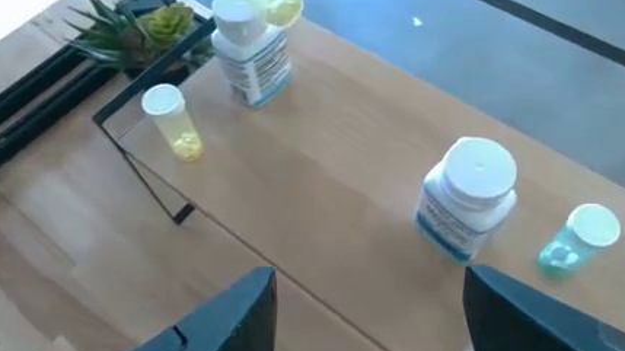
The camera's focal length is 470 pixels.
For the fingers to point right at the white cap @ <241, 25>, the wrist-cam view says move up.
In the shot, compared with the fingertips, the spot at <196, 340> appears lower.
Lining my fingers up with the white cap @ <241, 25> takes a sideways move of 73 mm to the left.
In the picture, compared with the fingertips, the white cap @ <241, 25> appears higher.
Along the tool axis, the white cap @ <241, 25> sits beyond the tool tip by 246 mm.
